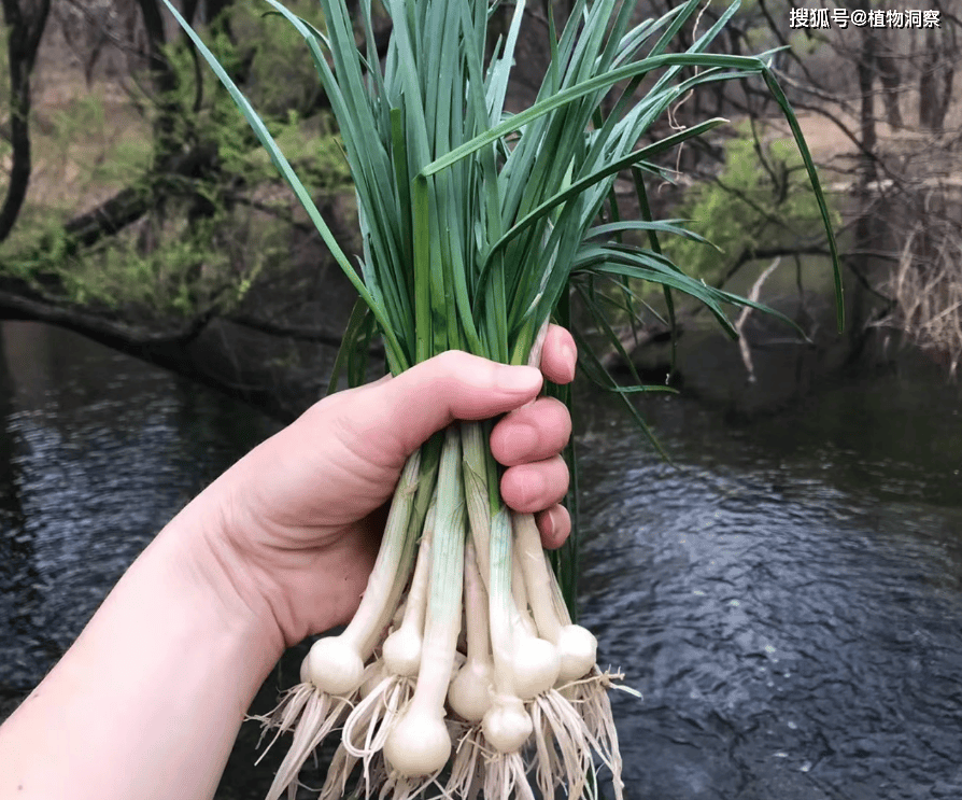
camera-to-white stem located at <439, 633> distance:
427 millimeters
depth at the surface at <254, 537>:
470 millimeters
viewer distance to the surface at <565, 353>:
457 millimeters
the surface at <342, 659> z-depth:
426 millimeters
the surface at <448, 14> distance from viewpoint:
412 millimeters
